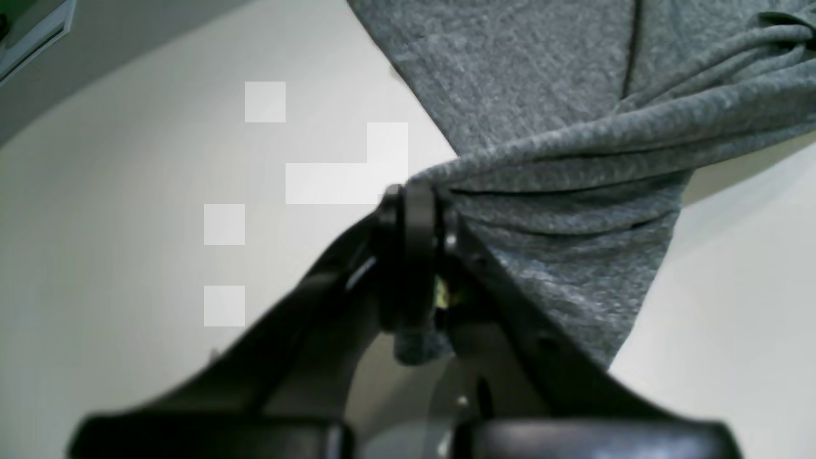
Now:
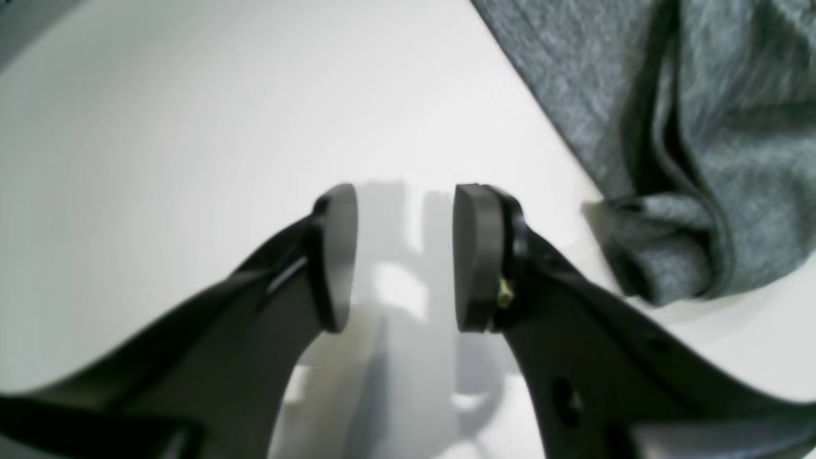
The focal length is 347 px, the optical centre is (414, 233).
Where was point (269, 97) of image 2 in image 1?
[238, 152]
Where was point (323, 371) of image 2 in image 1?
hidden
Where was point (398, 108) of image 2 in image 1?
[347, 153]
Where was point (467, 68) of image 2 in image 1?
[399, 120]
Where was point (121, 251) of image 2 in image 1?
[93, 296]
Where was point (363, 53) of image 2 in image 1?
[317, 114]
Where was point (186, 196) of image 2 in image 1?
[160, 239]
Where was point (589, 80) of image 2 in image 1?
[489, 123]
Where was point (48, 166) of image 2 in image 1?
[18, 226]
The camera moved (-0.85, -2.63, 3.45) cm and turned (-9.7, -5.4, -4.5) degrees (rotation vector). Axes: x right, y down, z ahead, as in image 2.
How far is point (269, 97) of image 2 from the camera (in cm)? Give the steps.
In image 1: (238, 152)
Lens distortion: small
With the camera's turn undone = (238, 152) rotated by (9.7, 5.4, 4.5) degrees = (278, 79)
Parallax in y = 79 − 97 = -18 px
Pixels from centre = 79 − 233 = -154 px
Depth = (focal length × move down − pixels from centre × move ahead) / parallax = (347 × (-2.63) − (-154) × 3.45) / (-18) = (-912.61 − (-531.3)) / (-18) = -381.31 / (-18) = 21.2 cm
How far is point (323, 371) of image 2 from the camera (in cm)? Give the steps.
In image 1: hidden, so can't triangulate
Depth ≈ 16.7 cm
